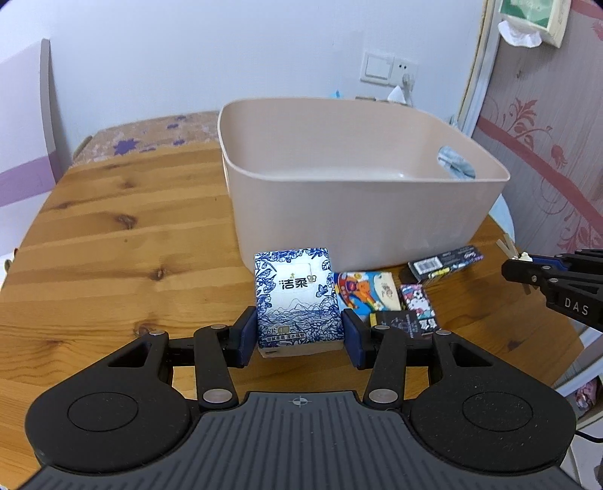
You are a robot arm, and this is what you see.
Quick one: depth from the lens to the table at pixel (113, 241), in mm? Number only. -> 279
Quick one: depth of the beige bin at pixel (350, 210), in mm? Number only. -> 198
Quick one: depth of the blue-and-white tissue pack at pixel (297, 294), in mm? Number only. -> 149
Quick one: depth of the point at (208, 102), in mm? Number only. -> 587
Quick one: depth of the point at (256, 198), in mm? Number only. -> 183
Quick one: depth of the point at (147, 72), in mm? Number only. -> 485
